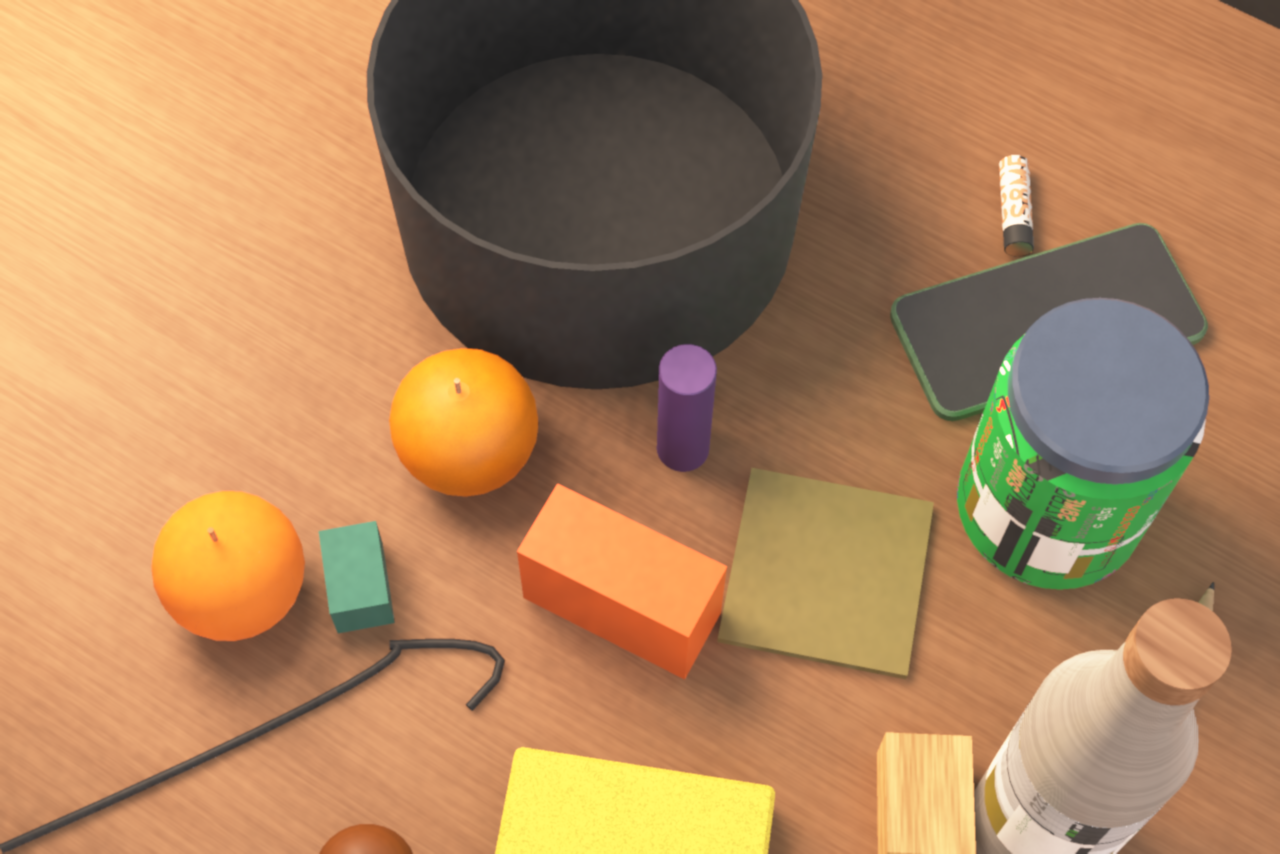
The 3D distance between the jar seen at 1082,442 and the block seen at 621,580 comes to 0.20 m.
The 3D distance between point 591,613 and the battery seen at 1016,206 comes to 0.30 m.
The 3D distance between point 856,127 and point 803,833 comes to 0.36 m.
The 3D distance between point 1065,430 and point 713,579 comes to 0.16 m.
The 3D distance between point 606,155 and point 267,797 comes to 0.35 m.
